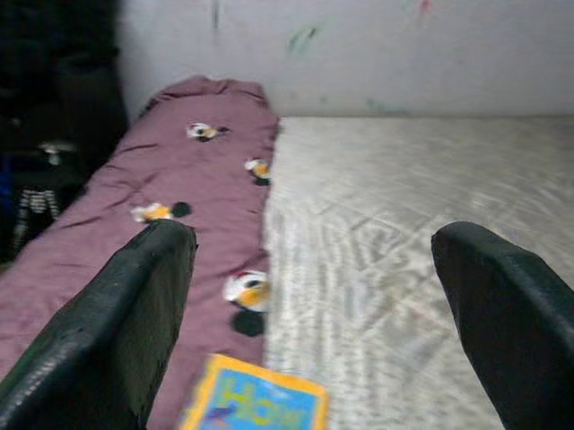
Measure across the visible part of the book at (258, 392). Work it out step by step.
Real size ≈ 16.7 cm
Edges: (195, 392), (327, 392)
Size in pixels = 327 - 195 = 132 px
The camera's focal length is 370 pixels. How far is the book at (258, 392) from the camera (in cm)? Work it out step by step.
Distance = focal length * real size / size in pixels = 370 * 16.7 / 132 = 46.8 cm
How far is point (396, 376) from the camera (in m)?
0.494
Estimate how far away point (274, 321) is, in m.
0.578
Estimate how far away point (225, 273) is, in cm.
63.0
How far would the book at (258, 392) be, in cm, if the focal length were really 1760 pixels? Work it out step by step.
Distance = focal length * real size / size in pixels = 1760 * 16.7 / 132 = 222.7 cm
